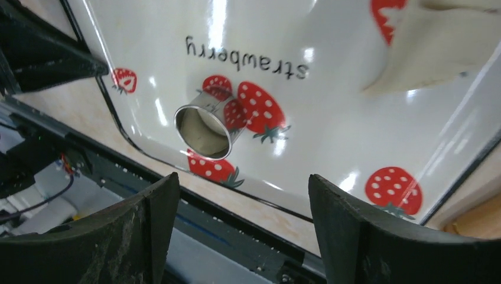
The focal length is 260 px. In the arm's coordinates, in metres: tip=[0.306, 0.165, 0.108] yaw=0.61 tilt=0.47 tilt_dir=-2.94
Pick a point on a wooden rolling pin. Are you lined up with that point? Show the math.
Wooden rolling pin: pixel (477, 224)
Where the gripper would land: (292, 105)
Offset right in the image ≈ 0.155 m
Offset up in the image ≈ -0.052 m
Image right, in the arm's axes = (cos(yaw), sin(yaw)) = (cos(0.61), sin(0.61)) = (0.820, 0.573)
Image up, in the arm's axes = (-sin(yaw), cos(yaw)) = (-0.573, 0.820)
Move = offset right × image right + offset up × image up = 0.155 × (0.820, 0.573) + (-0.052) × (-0.573, 0.820) = (0.157, 0.046) m
New position = tip + move = (0.306, 0.165) + (0.157, 0.046) = (0.463, 0.211) m
Length of the move = √(0.157² + 0.046²) = 0.164 m
Lined up (within 0.02 m)? 0.164 ≥ 0.02, so no
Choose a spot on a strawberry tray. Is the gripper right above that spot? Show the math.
Strawberry tray: pixel (295, 54)
Where the gripper would land: (292, 105)
Offset right in the image ≈ -0.002 m
Offset up in the image ≈ 0.043 m
Image right, in the arm's axes = (cos(yaw), sin(yaw)) = (cos(0.61), sin(0.61)) = (0.820, 0.573)
Image up, in the arm's axes = (-sin(yaw), cos(yaw)) = (-0.573, 0.820)
Move = offset right × image right + offset up × image up = -0.002 × (0.820, 0.573) + 0.043 × (-0.573, 0.820) = (-0.026, 0.034) m
New position = tip + move = (0.306, 0.165) + (-0.026, 0.034) = (0.280, 0.199) m
Length of the move = √((-0.026)² + 0.034²) = 0.043 m
Lined up (within 0.02 m)? 0.043 ≥ 0.02, so no
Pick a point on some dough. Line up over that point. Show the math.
Dough: pixel (204, 140)
Where the gripper would land: (292, 105)
Offset right in the image ≈ -0.079 m
Offset up in the image ≈ -0.051 m
Image right, in the arm's axes = (cos(yaw), sin(yaw)) = (cos(0.61), sin(0.61)) = (0.820, 0.573)
Image up, in the arm's axes = (-sin(yaw), cos(yaw)) = (-0.573, 0.820)
Move = offset right × image right + offset up × image up = -0.079 × (0.820, 0.573) + (-0.051) × (-0.573, 0.820) = (-0.036, -0.087) m
New position = tip + move = (0.306, 0.165) + (-0.036, -0.087) = (0.270, 0.078) m
Length of the move = √((-0.036)² + (-0.087)²) = 0.094 m
Lined up before the move (within 0.02 m)? 0.094 ≥ 0.02, so no
